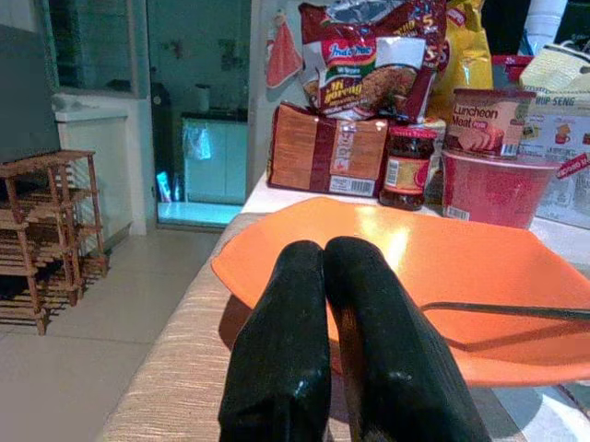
Question: Quick one: the point at (529, 138) or the point at (244, 247), which is farther out from the camera?
Answer: the point at (529, 138)

Question: Quick one: the point at (415, 45) or the point at (289, 316), which is farther out from the camera?
Answer: the point at (415, 45)

Question: Quick one: the point at (347, 271) or the point at (539, 61), which is farther out from the camera?
Answer: the point at (539, 61)

Question: Find the real distance, not the image one, between the point at (539, 61) and the point at (529, 138). (in centimetres)
Answer: ~10.3 cm

Question: Tell me how far into the scene the point at (411, 244) sits, measured from the camera. (in centimetres)
Answer: ~27.7 cm

Question: Next, the distance between the point at (244, 247) and the point at (289, 316). (in centimetres)
Answer: ~15.8 cm

Question: Could you tell me how far apart the point at (415, 45) and the point at (411, 244) really are? (in centimetres)
Answer: ~32.9 cm

